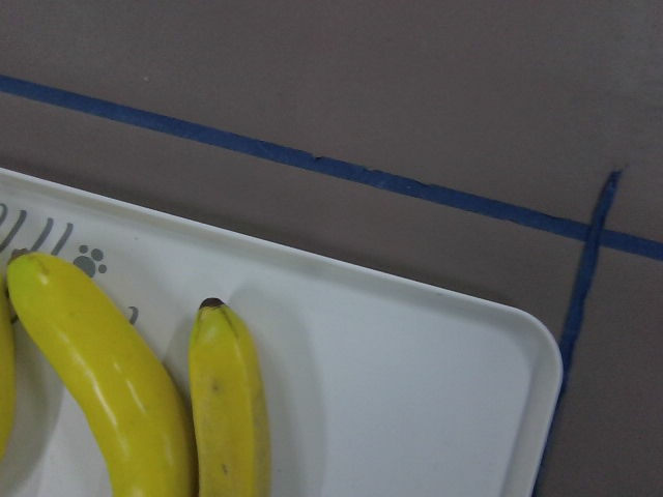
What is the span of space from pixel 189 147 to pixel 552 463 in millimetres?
271

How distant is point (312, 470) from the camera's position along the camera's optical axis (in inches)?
10.40

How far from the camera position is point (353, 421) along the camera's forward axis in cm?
26.6

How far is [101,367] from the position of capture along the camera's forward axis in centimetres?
23.7

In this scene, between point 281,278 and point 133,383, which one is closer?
point 133,383

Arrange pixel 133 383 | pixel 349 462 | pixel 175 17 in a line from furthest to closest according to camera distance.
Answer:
pixel 175 17, pixel 349 462, pixel 133 383

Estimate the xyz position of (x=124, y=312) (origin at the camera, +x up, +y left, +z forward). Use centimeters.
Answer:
(-3.5, 11.8, 27.4)

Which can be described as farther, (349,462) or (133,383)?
(349,462)

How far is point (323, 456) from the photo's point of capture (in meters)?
0.265

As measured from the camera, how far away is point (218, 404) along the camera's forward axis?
23.4 cm

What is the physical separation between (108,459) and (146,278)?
9.5 centimetres

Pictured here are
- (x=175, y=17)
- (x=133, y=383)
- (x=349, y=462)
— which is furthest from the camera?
(x=175, y=17)

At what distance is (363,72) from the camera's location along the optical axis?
281 millimetres

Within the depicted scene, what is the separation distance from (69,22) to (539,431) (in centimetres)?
35.7

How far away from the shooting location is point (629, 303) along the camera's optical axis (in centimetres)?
27.0

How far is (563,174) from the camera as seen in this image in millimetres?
275

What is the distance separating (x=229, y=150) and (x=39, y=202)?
113 millimetres

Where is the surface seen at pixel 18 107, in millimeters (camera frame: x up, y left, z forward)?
(85, 186, 284)

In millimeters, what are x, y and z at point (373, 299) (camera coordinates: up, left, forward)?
(-27, -23, 270)

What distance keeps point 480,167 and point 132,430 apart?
0.231 m

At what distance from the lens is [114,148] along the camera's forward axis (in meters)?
0.281

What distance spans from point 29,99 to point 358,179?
0.201 m
